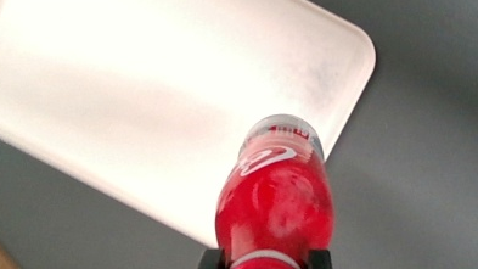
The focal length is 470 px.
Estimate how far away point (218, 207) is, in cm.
18.1
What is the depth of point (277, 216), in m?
0.163
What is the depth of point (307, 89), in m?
0.482
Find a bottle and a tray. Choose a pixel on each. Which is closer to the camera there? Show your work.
Bottle: at (274, 212), depth ≈ 16.5 cm
Tray: at (125, 56), depth ≈ 48.2 cm
Comparison: 16.5 < 48.2
Closer: bottle
